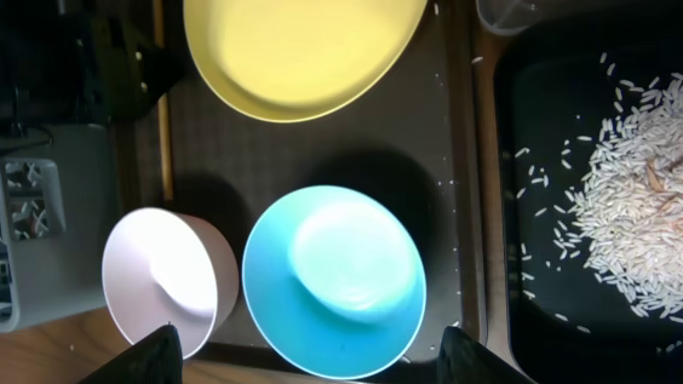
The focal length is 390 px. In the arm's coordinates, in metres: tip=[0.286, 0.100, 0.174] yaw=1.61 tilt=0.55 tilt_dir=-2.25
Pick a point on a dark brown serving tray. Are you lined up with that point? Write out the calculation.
Dark brown serving tray: at (388, 147)
Where the gripper would land: (415, 257)
Offset right in the image ≈ -0.024 m
Offset up in the image ≈ 0.068 m
Image right, in the arm's axes = (cos(yaw), sin(yaw)) = (cos(1.61), sin(1.61)) = (-0.039, 0.999)
Image up, in the arm's axes = (-sin(yaw), cos(yaw)) = (-0.999, -0.039)
Move = offset right × image right + offset up × image up = -0.024 × (-0.039, 0.999) + 0.068 × (-0.999, -0.039) = (-0.067, -0.027) m
New position = tip + move = (0.286, 0.100) + (-0.067, -0.027) = (0.219, 0.073) m
Distance to move = √((-0.067)² + (-0.027)²) = 0.072 m
Lined up (within 0.02 m)? 0.072 ≥ 0.02, so no
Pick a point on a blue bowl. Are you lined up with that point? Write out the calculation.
Blue bowl: at (334, 282)
Where the gripper would land: (415, 257)
Offset right in the image ≈ -0.058 m
Offset up in the image ≈ -0.027 m
Image right, in the arm's axes = (cos(yaw), sin(yaw)) = (cos(1.61), sin(1.61)) = (-0.039, 0.999)
Image up, in the arm's axes = (-sin(yaw), cos(yaw)) = (-0.999, -0.039)
Move = offset right × image right + offset up × image up = -0.058 × (-0.039, 0.999) + (-0.027) × (-0.999, -0.039) = (0.029, -0.057) m
New position = tip + move = (0.286, 0.100) + (0.029, -0.057) = (0.315, 0.043) m
Distance to move = √(0.029² + (-0.057)²) = 0.064 m
Lined up (within 0.02 m)? 0.064 ≥ 0.02, so no
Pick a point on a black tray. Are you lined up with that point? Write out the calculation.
Black tray: at (555, 86)
Where the gripper would land: (415, 257)
Offset right in the image ≈ 0.071 m
Offset up in the image ≈ 0.099 m
Image right, in the arm's axes = (cos(yaw), sin(yaw)) = (cos(1.61), sin(1.61)) = (-0.039, 0.999)
Image up, in the arm's axes = (-sin(yaw), cos(yaw)) = (-0.999, -0.039)
Move = offset right × image right + offset up × image up = 0.071 × (-0.039, 0.999) + 0.099 × (-0.999, -0.039) = (-0.102, 0.067) m
New position = tip + move = (0.286, 0.100) + (-0.102, 0.067) = (0.184, 0.167) m
Distance to move = √((-0.102)² + 0.067²) = 0.122 m
Lined up (within 0.02 m)? 0.122 ≥ 0.02, so no
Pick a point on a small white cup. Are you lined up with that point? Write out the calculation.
Small white cup: at (170, 271)
Where the gripper would land: (415, 257)
Offset right in the image ≈ -0.215 m
Offset up in the image ≈ -0.035 m
Image right, in the arm's axes = (cos(yaw), sin(yaw)) = (cos(1.61), sin(1.61)) = (-0.039, 0.999)
Image up, in the arm's axes = (-sin(yaw), cos(yaw)) = (-0.999, -0.039)
Move = offset right × image right + offset up × image up = -0.215 × (-0.039, 0.999) + (-0.035) × (-0.999, -0.039) = (0.043, -0.213) m
New position = tip + move = (0.286, 0.100) + (0.043, -0.213) = (0.329, -0.113) m
Distance to move = √(0.043² + (-0.213)²) = 0.217 m
Lined up (within 0.02 m)? 0.217 ≥ 0.02, so no
